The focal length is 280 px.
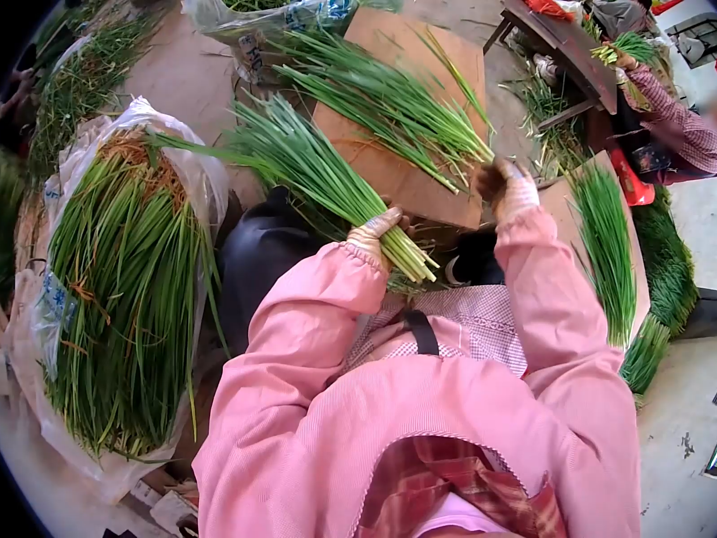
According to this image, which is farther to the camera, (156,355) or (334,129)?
(334,129)

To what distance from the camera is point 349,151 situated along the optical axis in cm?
44.4

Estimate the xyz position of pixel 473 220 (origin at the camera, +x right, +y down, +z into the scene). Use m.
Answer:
(0.215, -0.093, 0.482)

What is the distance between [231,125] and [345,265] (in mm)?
777

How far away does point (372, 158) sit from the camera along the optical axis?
454mm

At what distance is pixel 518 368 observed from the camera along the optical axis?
40.8 centimetres

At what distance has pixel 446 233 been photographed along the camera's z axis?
0.85 metres

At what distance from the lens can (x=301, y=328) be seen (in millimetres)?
307

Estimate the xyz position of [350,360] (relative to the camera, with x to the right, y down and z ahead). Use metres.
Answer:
(-0.013, 0.132, 0.383)

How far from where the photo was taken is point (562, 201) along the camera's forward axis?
468 mm

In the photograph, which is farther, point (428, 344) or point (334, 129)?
point (334, 129)

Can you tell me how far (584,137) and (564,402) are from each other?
1503 mm

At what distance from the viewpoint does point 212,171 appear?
36.1 cm

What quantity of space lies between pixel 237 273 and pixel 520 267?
0.37 m

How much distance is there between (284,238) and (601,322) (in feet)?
1.41

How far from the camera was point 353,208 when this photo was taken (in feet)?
1.26

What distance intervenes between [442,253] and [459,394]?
683 mm

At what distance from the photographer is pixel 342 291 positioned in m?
0.33

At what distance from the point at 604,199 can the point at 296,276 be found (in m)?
0.73

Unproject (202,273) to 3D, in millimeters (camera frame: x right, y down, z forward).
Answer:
(-228, 6, 355)
